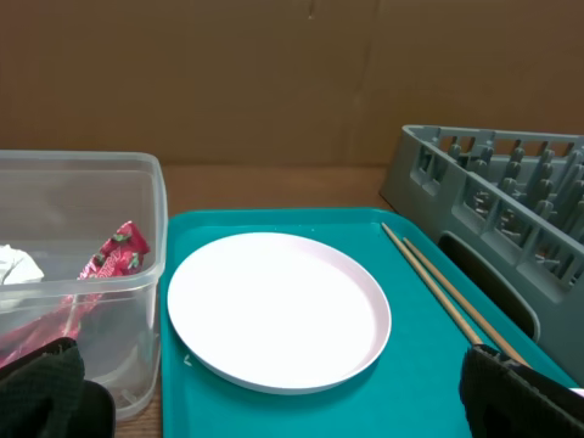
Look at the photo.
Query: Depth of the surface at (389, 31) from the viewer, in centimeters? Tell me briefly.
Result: About 58.1 centimetres from the camera.
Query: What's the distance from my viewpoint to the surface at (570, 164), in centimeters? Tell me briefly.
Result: I'd estimate 63.0 centimetres.
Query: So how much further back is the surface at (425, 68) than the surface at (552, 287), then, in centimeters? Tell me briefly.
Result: That's about 28.5 centimetres.
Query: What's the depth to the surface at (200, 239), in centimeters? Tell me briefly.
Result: It's about 42.1 centimetres away.
